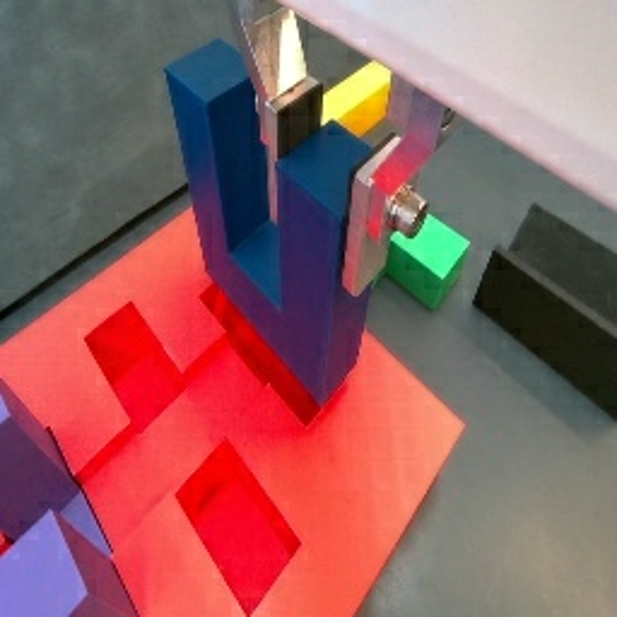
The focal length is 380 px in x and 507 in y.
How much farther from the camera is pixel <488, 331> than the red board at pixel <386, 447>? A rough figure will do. around 10 centimetres
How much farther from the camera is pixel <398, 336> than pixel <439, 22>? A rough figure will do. around 24 centimetres
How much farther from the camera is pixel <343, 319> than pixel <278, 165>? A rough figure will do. around 3 centimetres
